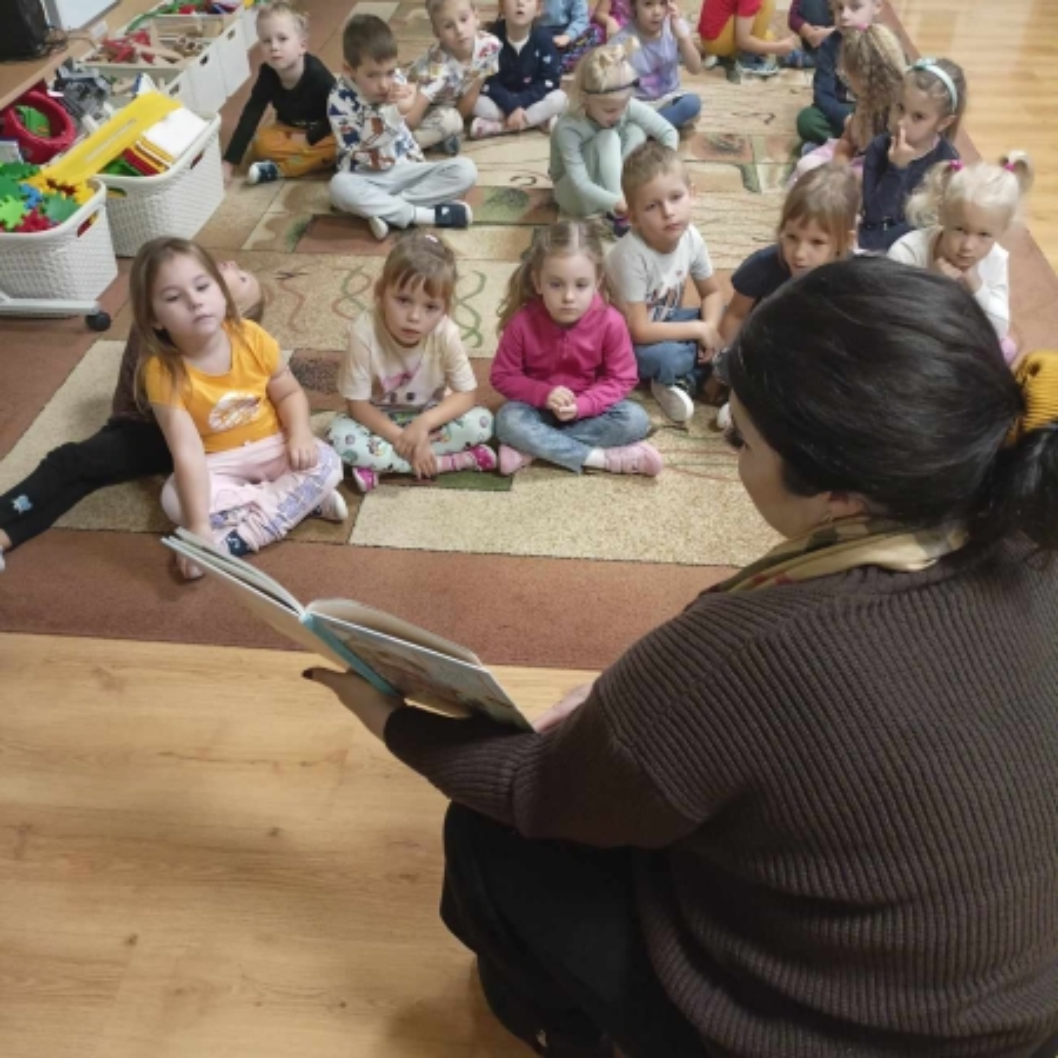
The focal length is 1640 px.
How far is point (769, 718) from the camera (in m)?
1.722
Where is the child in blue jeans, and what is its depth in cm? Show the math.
Location: (664, 280)
Edge pixels: (650, 144), (682, 422)
Size in the image = √((682 − 650)² + (422 − 144)²) = 280 px
Physical size ≈ 51.8 cm
Depth = focal length × physical size ÷ size in the image = 1640 × 51.8 ÷ 280 = 303.4 cm
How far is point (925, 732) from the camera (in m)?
1.707
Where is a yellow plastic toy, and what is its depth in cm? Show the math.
Location: (109, 139)
Edge pixels: (52, 182), (168, 97)
Size in the image = √((168 − 52)² + (182 − 97)²) = 144 px
Physical size ≈ 29.5 cm
Depth = focal length × physical size ÷ size in the image = 1640 × 29.5 ÷ 144 = 336.0 cm
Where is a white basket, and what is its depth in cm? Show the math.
Location: (168, 196)
Edge pixels: (114, 238), (219, 158)
Size in the image = √((219 − 114)² + (238 − 158)²) = 132 px
Physical size ≈ 28.4 cm
Depth = focal length × physical size ÷ size in the image = 1640 × 28.4 ÷ 132 = 352.8 cm
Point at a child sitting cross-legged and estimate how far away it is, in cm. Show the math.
Location: (224, 407)
Edge pixels: (156, 240), (278, 539)
Size in the image = √((278 − 156)² + (539 − 240)²) = 323 px
Physical size ≈ 53.9 cm
Depth = focal length × physical size ÷ size in the image = 1640 × 53.9 ÷ 323 = 273.7 cm
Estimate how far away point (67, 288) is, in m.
3.300
